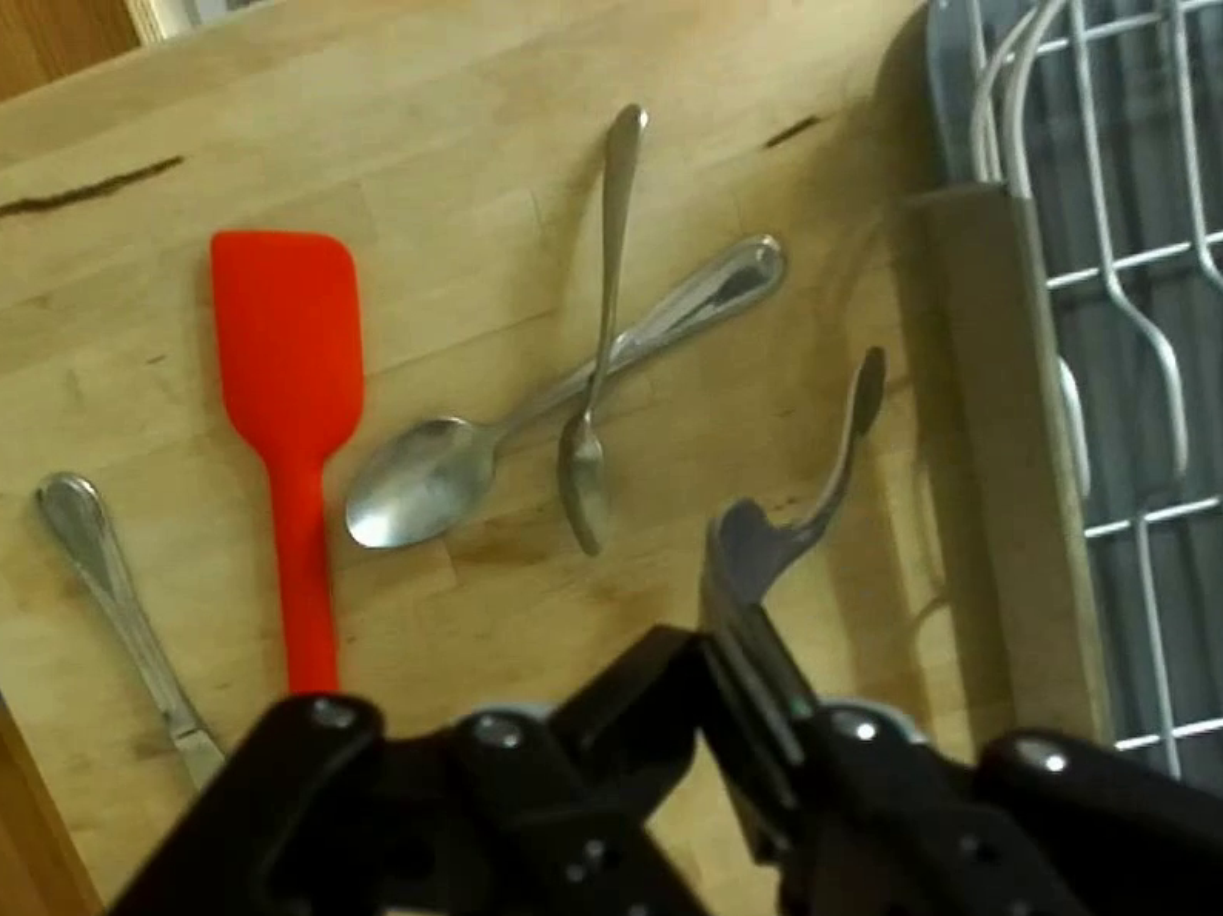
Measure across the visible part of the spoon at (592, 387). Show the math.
Physical span: about 16.3 cm
Opposite edges: (578, 541), (619, 112)
Span in pixels = sqrt((619 - 578)^2 + (541 - 112)^2) = 431 px
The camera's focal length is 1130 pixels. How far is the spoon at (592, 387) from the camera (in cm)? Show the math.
Distance from the camera = focal length * physical span / span in pixels = 1130 * 16.3 / 431 = 42.7 cm
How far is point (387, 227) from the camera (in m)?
0.429
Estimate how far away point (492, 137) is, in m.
0.419
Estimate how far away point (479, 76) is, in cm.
41.3
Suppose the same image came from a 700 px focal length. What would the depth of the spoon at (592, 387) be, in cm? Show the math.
Distance from the camera = focal length * physical span / span in pixels = 700 * 16.3 / 431 = 26.5 cm
